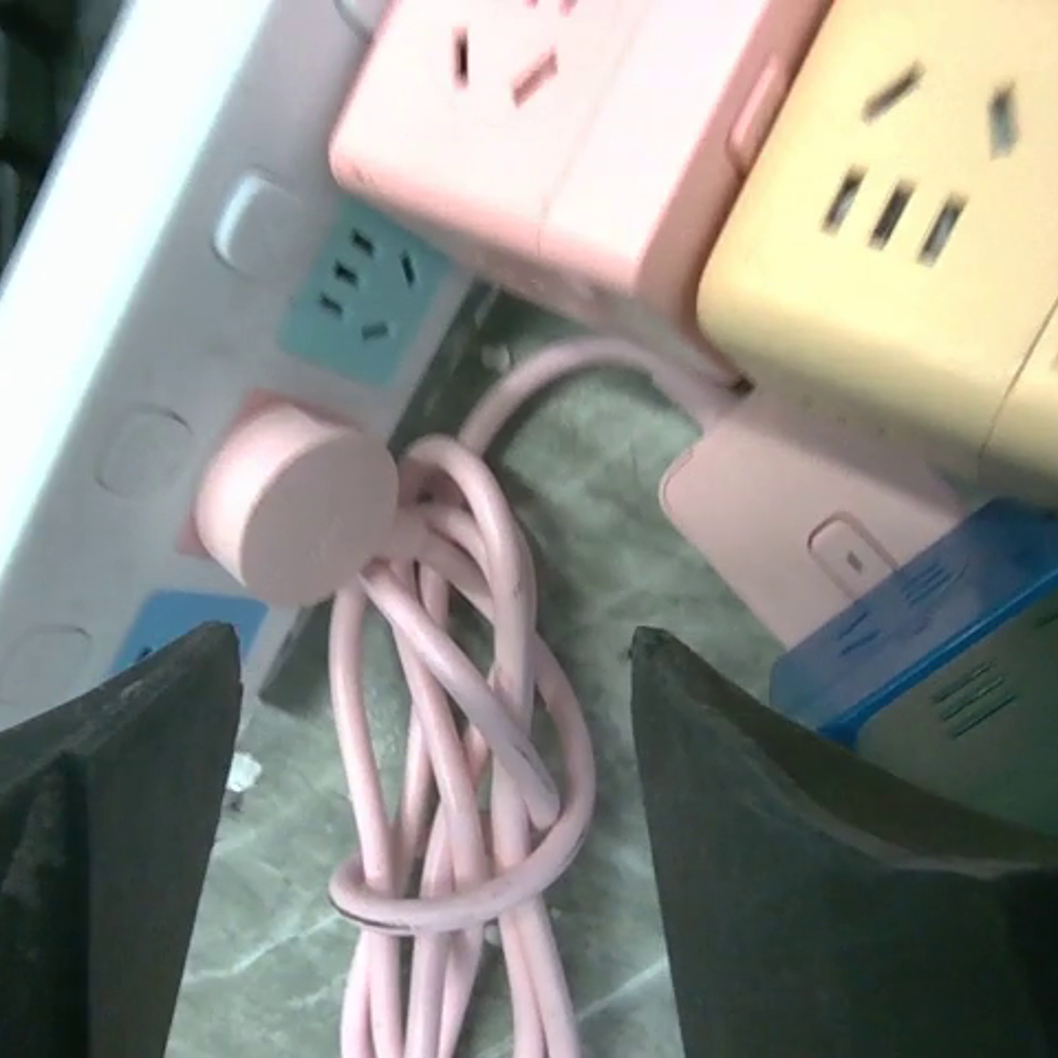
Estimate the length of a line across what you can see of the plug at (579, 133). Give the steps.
Actual span ≈ 6.0 cm
Opposite edges: (361, 75), (742, 177)
Span in pixels = √((742 − 361)² + (177 − 75)²) = 394 px
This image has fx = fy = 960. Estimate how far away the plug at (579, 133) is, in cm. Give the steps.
Depth = focal length × actual span ÷ span in pixels = 960 × 6.0 ÷ 394 = 14.6 cm
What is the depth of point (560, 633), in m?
0.231
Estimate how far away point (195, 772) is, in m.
0.123
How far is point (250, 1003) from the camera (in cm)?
25.1
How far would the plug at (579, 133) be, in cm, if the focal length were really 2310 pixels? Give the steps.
Depth = focal length × actual span ÷ span in pixels = 2310 × 6.0 ÷ 394 = 35.2 cm
